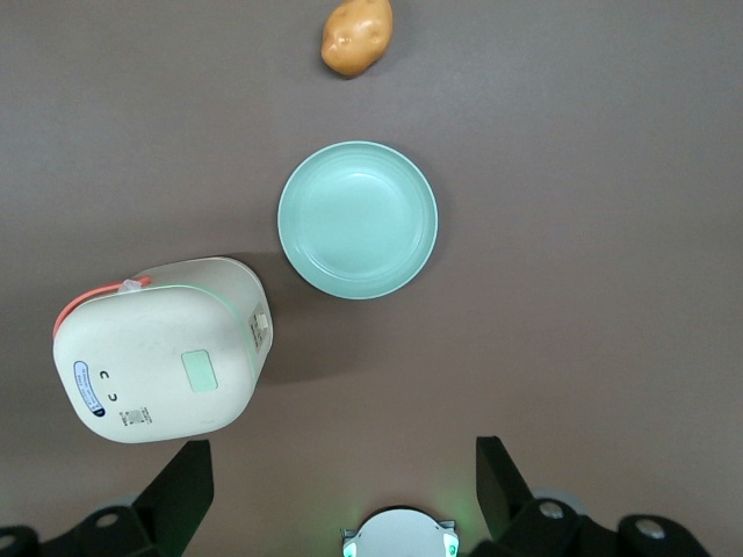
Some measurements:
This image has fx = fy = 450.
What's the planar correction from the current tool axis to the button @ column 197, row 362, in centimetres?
It's 16.6 cm left and 6.3 cm down in the gripper's frame.
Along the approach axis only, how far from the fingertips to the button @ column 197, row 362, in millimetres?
Approximately 273 mm.
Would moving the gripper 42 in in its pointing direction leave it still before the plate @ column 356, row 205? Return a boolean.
False
